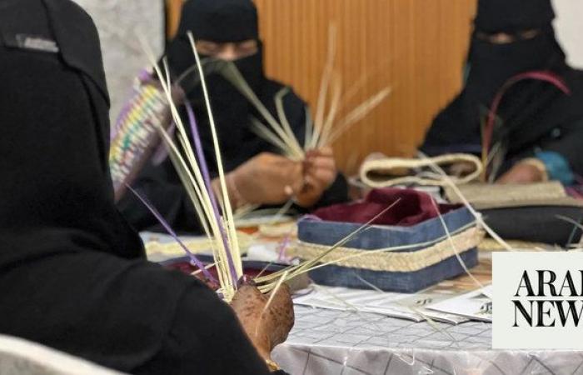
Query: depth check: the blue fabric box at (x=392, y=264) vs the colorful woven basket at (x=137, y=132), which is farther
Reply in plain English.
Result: Looking at the blue fabric box at (x=392, y=264) and the colorful woven basket at (x=137, y=132), the one further back is the colorful woven basket.
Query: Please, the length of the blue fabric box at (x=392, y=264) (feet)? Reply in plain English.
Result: Physically, the blue fabric box at (x=392, y=264) is about 0.9 ft in length.
